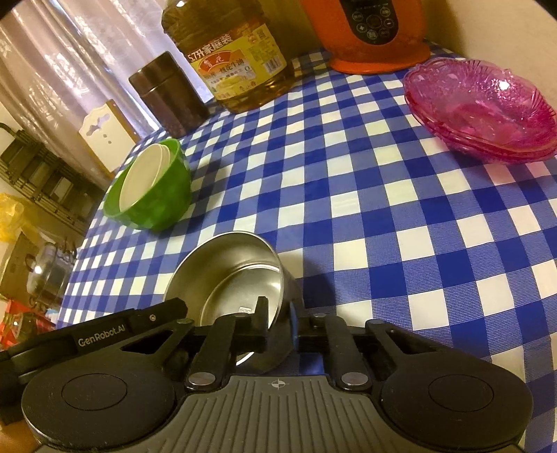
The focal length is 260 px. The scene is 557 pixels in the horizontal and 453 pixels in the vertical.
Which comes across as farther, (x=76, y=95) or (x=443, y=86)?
(x=76, y=95)

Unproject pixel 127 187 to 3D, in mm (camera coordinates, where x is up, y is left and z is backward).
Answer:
(85, 235, -358)

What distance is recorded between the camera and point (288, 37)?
0.464 m

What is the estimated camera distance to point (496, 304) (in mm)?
131

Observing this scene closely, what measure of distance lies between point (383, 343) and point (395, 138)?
25.8 cm

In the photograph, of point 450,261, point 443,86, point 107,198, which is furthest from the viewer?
point 107,198

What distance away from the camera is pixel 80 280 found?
15.65 inches

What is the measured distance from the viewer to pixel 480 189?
0.589 ft

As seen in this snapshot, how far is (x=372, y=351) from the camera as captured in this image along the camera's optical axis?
7.7 cm

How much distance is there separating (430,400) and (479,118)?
1.023 feet

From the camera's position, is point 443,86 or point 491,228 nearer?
point 491,228

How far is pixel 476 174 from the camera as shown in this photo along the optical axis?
0.618 ft

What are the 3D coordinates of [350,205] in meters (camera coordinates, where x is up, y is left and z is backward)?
(0.034, -0.068, -0.236)

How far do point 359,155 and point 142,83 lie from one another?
1.552 ft

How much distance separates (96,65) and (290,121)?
1.559 m

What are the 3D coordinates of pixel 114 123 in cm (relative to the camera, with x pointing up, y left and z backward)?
(65.7, 90.2, -113.5)

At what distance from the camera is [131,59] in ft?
3.532

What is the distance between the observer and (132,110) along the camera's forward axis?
1.326 m

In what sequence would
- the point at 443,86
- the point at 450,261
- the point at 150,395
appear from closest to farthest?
the point at 150,395, the point at 450,261, the point at 443,86

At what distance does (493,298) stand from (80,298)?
22.05 inches

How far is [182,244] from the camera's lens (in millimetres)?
317

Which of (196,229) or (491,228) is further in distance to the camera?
(196,229)

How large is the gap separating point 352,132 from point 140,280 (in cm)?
33.5
